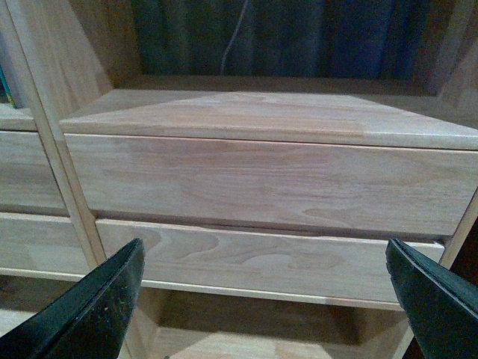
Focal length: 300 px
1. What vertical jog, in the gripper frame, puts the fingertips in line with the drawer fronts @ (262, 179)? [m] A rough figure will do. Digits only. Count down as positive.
0.13
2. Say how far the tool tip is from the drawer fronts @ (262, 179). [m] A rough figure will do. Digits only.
0.31
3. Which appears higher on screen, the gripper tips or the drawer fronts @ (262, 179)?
the drawer fronts @ (262, 179)
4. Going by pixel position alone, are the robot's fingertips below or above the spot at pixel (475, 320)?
above
